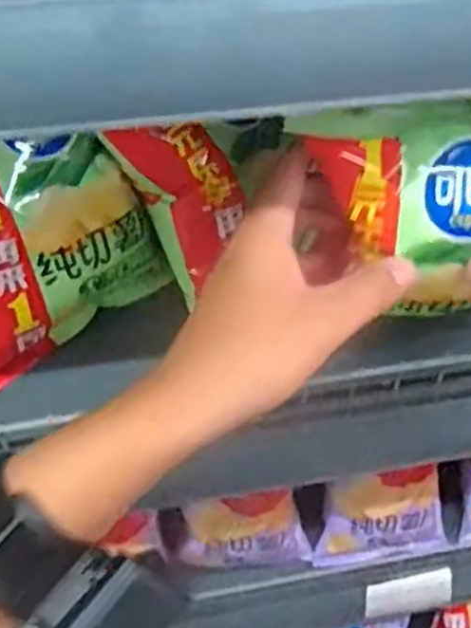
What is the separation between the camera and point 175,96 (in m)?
0.278

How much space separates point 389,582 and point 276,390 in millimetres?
473

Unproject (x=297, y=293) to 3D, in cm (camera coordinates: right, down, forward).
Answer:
(2.6, -0.9, 31.7)

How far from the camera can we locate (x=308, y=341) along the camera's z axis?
31.9 cm

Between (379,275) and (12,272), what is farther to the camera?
(12,272)

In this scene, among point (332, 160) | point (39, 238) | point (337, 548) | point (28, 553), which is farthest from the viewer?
point (337, 548)

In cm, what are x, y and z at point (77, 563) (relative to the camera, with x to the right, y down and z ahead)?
(-6.4, 10.1, 32.0)

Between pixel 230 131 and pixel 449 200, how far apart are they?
0.541 feet

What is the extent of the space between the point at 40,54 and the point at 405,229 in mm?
181

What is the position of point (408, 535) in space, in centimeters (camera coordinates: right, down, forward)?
(15.8, 20.0, 70.1)

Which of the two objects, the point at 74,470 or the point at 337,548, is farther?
the point at 337,548

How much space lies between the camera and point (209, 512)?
658mm

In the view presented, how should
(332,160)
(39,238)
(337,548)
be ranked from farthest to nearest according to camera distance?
(337,548)
(39,238)
(332,160)

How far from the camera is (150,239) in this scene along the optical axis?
0.516 m

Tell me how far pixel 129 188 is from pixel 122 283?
2.77 inches

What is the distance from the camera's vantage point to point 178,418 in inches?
12.56

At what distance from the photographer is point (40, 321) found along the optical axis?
48.8cm

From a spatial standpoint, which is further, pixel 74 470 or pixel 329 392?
pixel 329 392

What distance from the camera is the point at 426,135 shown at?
33.6 cm

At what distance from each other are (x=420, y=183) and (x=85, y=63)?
159mm

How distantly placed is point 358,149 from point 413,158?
1.01 inches

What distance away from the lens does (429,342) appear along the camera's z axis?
1.551ft

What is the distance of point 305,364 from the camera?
1.053 feet
